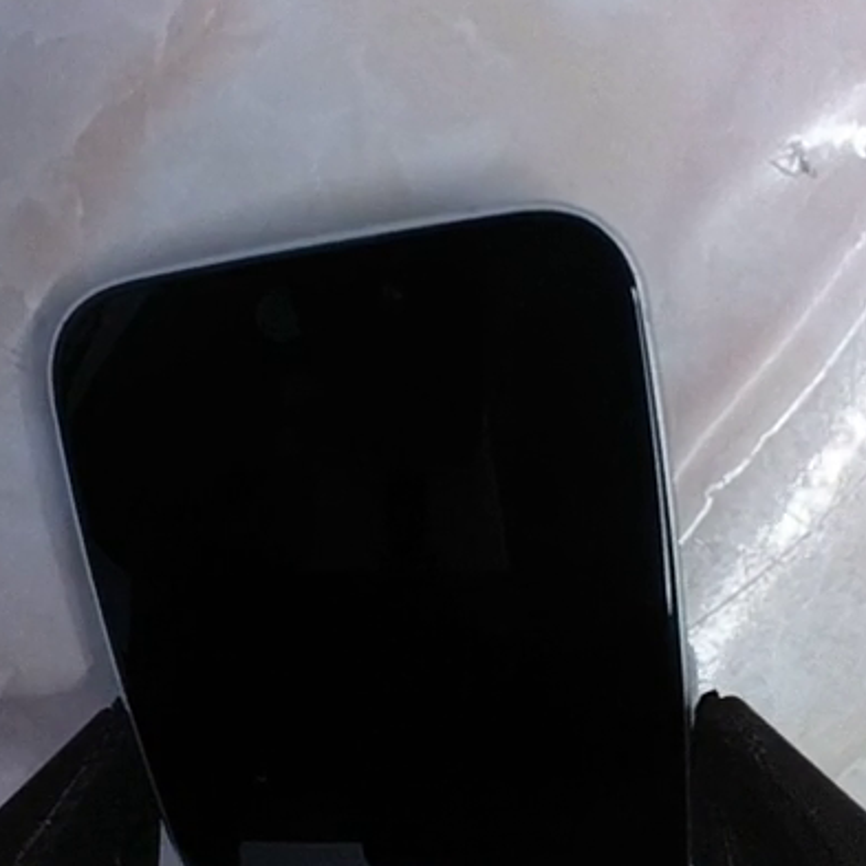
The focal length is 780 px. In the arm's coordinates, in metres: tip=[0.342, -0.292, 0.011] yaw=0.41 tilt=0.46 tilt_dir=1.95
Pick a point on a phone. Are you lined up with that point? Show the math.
Phone: at (366, 461)
Going straight down, the gripper lands at: (419, 748)
Gap right in the image ≈ -0.006 m
Gap up in the image ≈ 0.040 m
Image right, in the arm's axes = (cos(yaw), sin(yaw)) = (cos(0.41), sin(0.41)) = (0.917, 0.399)
Image up, in the arm's axes = (-sin(yaw), cos(yaw)) = (-0.399, 0.917)
Move = gap right × image right + gap up × image up = -0.006 × (0.917, 0.399) + 0.040 × (-0.399, 0.917) = (-0.021, 0.034) m
New position = tip + move = (0.342, -0.292) + (-0.021, 0.034) = (0.321, -0.258) m
Length of the move = √((-0.021)² + 0.034²) = 0.040 m
Lined up (within 0.02 m)? 0.040 ≥ 0.02, so no
